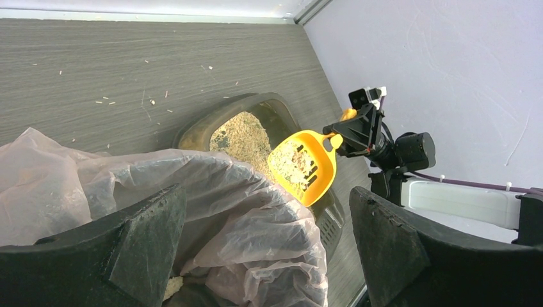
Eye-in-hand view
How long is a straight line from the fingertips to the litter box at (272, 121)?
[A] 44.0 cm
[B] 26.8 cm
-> A
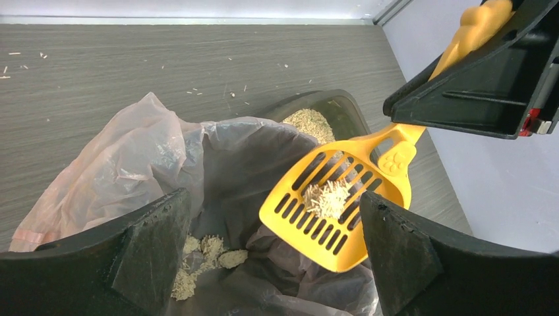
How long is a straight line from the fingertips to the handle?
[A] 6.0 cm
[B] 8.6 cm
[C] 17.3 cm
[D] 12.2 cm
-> C
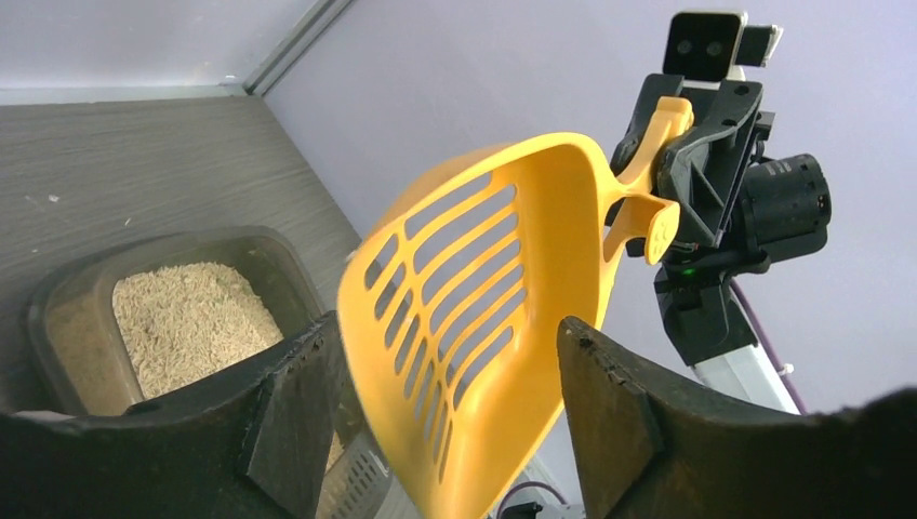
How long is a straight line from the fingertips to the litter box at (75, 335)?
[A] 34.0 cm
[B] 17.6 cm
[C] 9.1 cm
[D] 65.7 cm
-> A
